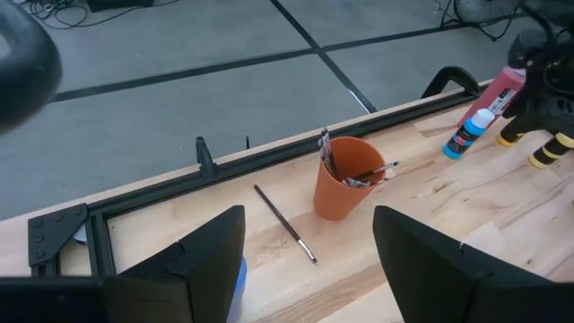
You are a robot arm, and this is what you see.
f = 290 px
Along the gripper's forward direction, how far do the fingertips have left to the orange cup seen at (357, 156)?
a. 10.8 inches b. 18.0 inches
=> a. 10.8 inches
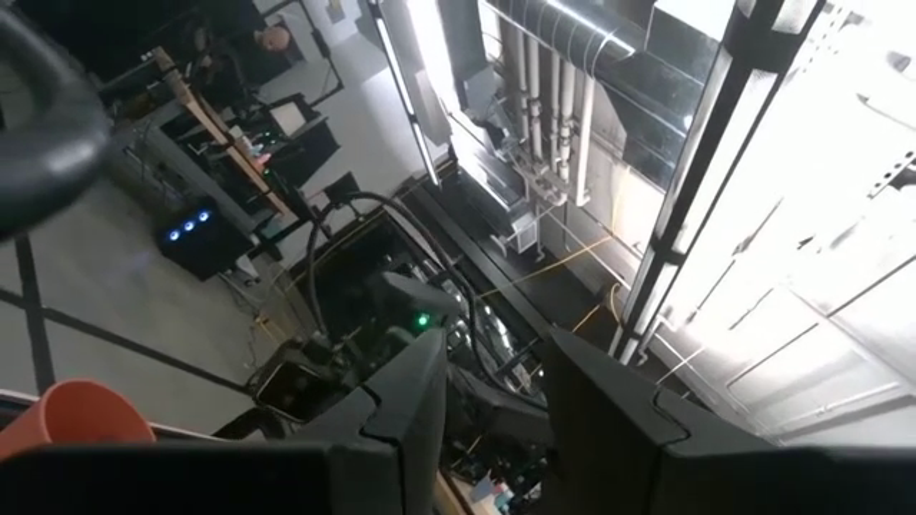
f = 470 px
Along the gripper's forward direction, how far do the fingertips have left to the orange cup?
a. 5.3 inches b. 10.5 inches
=> a. 5.3 inches
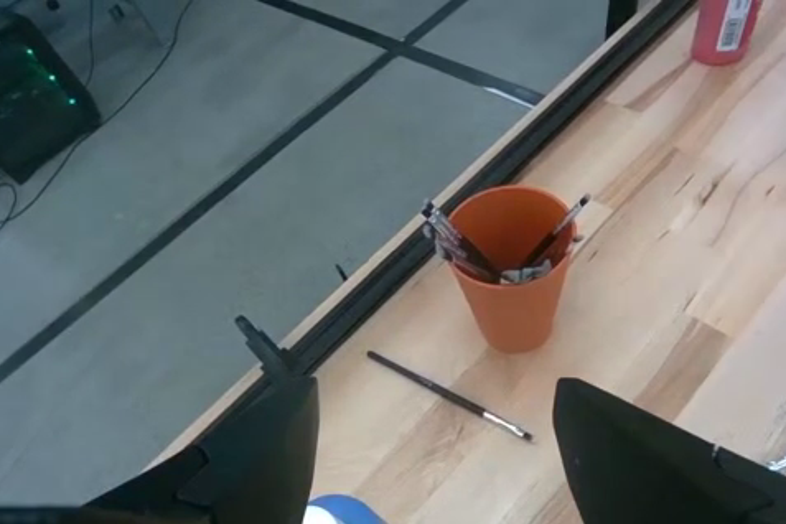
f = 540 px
Along the gripper's forward direction, how far do the fingertips have left to the orange plastic cup?
a. 4.8 inches b. 10.4 inches
=> b. 10.4 inches
